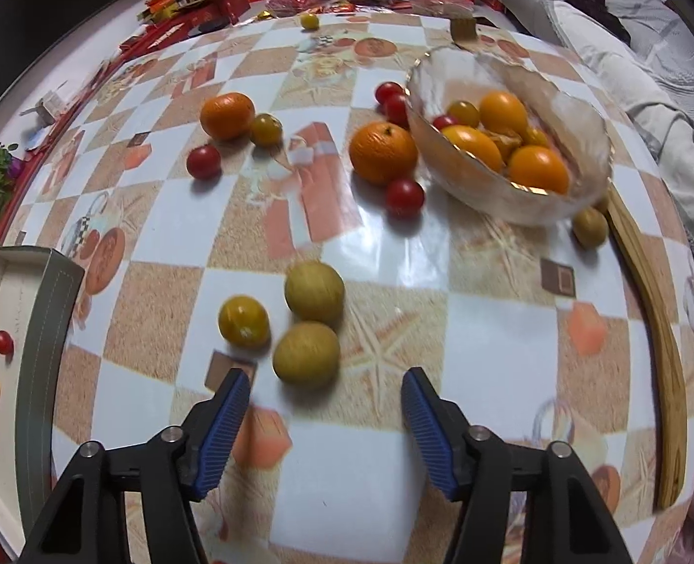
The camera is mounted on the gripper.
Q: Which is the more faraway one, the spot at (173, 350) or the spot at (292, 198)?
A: the spot at (292, 198)
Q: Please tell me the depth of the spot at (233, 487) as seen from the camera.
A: about 11.0 centimetres
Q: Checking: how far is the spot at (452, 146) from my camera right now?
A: about 11.0 centimetres
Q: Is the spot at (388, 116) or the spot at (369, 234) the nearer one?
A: the spot at (369, 234)
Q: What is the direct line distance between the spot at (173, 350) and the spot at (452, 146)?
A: about 16.4 centimetres
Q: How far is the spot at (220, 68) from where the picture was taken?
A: about 24.8 centimetres
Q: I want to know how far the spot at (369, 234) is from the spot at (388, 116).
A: about 9.3 centimetres
